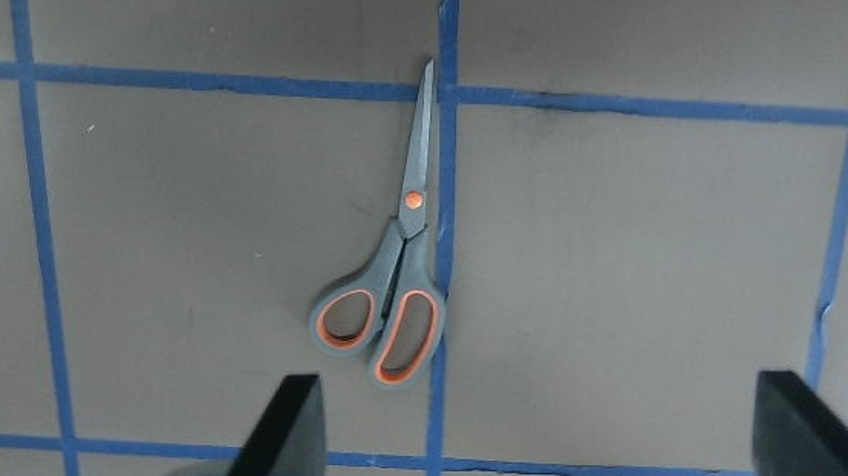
<question>Right or left: which way to slide the gripper toward the scissors at column 394, row 283? Reply in plain English.</question>
<answer>Left, no doubt.</answer>
<question>Moving forward 13 centimetres along where it's aimed, does the hand stay short of the scissors at column 394, row 283? (yes/no)</question>
<answer>Yes.</answer>
